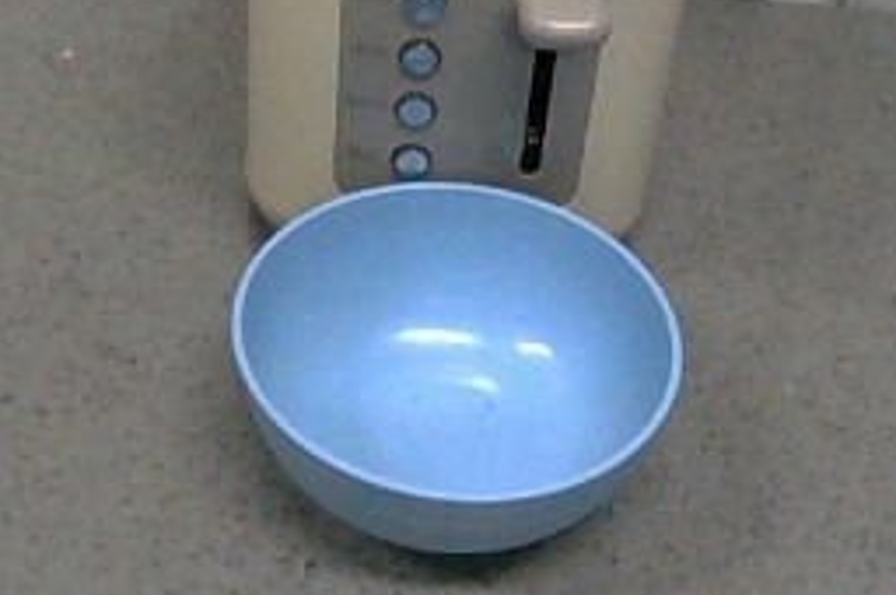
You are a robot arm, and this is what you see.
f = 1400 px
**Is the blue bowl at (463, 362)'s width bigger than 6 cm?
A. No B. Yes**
B.

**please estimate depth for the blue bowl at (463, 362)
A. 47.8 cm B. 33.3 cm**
A.

